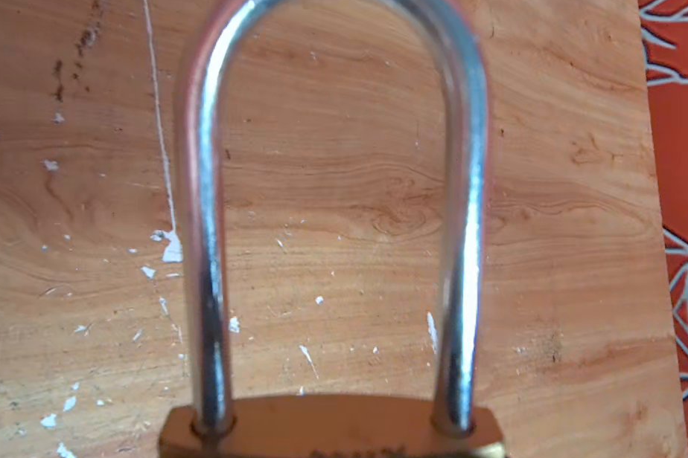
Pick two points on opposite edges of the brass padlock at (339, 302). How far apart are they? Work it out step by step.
Physical size ≈ 4.6 cm
Opposite edges: (188, 302), (478, 302)
Size in the image = 478 - 188 = 290 px
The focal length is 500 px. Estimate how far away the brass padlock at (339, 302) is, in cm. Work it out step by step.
Depth = focal length * physical size / size in the image = 500 * 4.6 / 290 = 7.9 cm
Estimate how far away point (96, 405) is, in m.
0.197
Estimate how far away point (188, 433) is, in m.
0.082
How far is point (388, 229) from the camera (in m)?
0.303
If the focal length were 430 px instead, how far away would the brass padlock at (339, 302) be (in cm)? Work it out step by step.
Depth = focal length * physical size / size in the image = 430 * 4.6 / 290 = 6.8 cm
